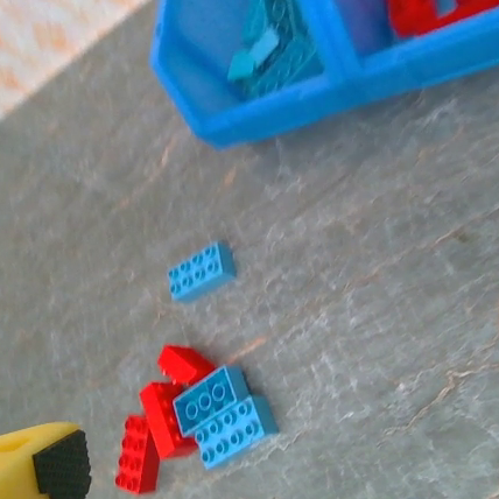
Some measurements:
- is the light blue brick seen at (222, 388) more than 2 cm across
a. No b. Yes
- b. Yes
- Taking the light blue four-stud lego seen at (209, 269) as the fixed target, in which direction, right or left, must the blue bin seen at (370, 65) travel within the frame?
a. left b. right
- a. left
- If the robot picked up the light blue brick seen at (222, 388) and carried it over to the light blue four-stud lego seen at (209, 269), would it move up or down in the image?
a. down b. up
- b. up
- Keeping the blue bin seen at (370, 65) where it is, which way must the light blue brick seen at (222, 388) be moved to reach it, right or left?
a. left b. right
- b. right
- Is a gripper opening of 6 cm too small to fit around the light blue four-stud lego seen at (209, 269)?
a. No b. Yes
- a. No
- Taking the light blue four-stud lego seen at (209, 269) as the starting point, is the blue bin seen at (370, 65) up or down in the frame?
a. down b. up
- b. up
